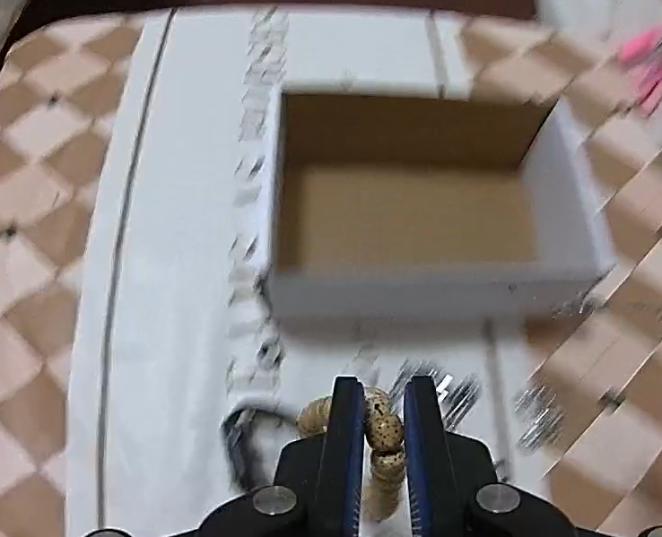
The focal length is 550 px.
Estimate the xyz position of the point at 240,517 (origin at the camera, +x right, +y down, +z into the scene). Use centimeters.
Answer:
(-1.3, 3.5, 7.1)

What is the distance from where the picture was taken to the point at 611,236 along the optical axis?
35.3 centimetres

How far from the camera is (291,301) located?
11.28 inches

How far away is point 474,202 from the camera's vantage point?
1.170 ft

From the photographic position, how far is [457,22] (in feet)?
1.45

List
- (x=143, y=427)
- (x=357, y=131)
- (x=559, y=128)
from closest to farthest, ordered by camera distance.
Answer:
(x=143, y=427)
(x=559, y=128)
(x=357, y=131)

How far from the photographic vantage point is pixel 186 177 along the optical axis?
35.5 cm

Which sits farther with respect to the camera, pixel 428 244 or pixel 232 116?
pixel 232 116

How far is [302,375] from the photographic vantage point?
0.993 ft

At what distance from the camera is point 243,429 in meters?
0.28

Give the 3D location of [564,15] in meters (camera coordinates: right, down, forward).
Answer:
(0.406, -0.446, 0.835)

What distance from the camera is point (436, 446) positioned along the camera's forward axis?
0.09 metres

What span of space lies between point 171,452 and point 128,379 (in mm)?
48

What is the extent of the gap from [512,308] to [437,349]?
0.163ft

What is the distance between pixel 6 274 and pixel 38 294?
1.19 inches

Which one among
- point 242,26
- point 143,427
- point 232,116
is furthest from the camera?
point 242,26

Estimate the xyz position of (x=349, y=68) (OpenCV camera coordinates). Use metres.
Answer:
(0.013, -0.154, 0.406)

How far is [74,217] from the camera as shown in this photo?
337mm

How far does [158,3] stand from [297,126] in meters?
0.96

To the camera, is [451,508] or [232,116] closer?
[451,508]

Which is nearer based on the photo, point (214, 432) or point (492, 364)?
point (214, 432)

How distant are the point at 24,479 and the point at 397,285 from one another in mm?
237

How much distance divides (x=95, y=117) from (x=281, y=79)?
5.66 inches
